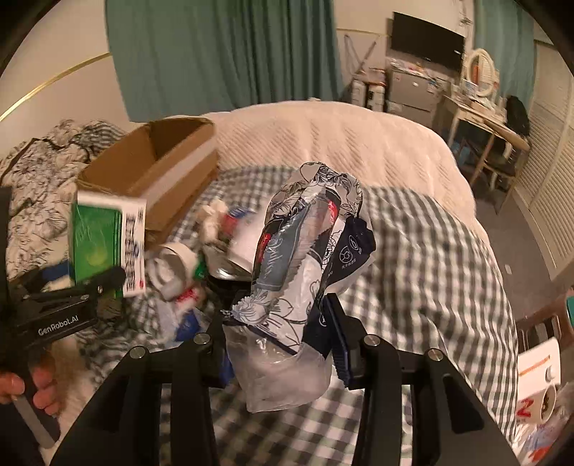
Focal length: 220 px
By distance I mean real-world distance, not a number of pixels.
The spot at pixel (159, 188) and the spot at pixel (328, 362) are 351 millimeters apart.
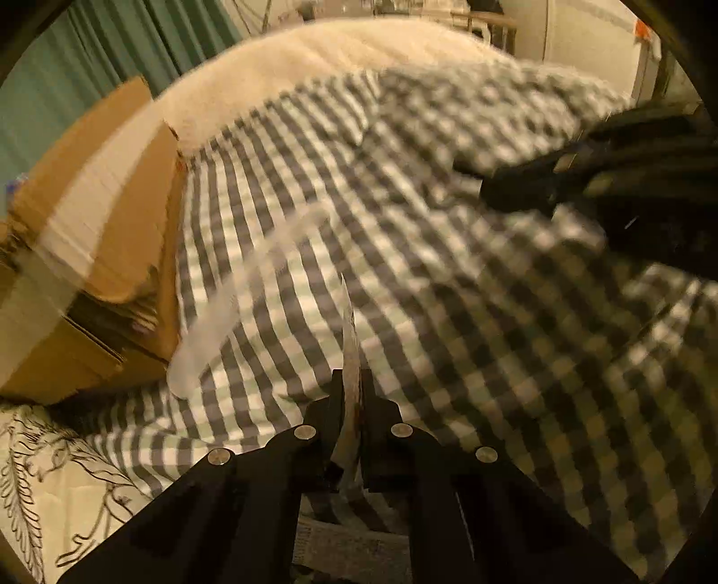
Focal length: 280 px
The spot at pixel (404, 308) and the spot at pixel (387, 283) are 18 millimeters apart.
